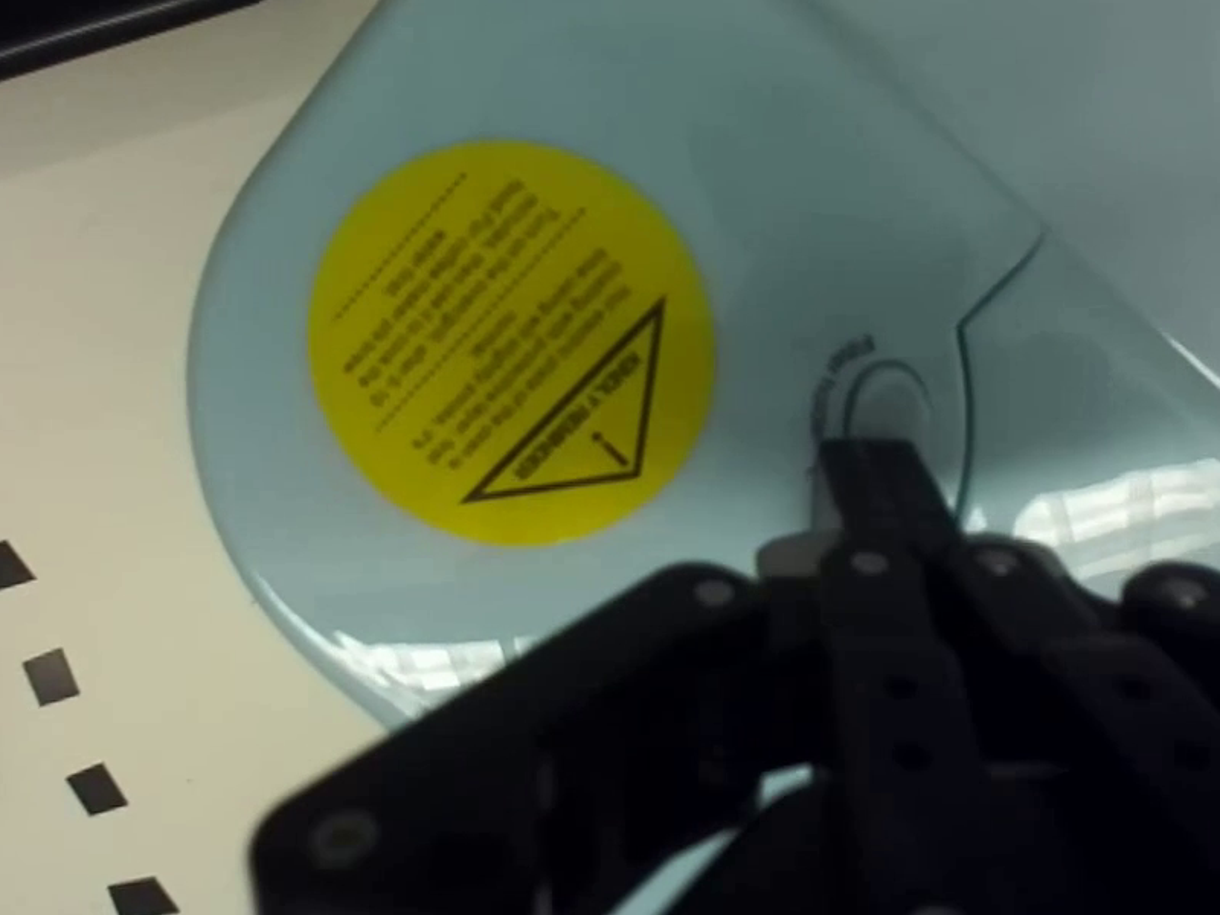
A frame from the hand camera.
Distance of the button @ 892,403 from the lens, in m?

0.176 metres

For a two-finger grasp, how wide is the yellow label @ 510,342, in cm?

6.6 centimetres

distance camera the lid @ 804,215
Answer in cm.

17.1 centimetres

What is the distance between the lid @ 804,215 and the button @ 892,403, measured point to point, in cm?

3.3 centimetres

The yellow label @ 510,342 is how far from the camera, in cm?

18.0 centimetres

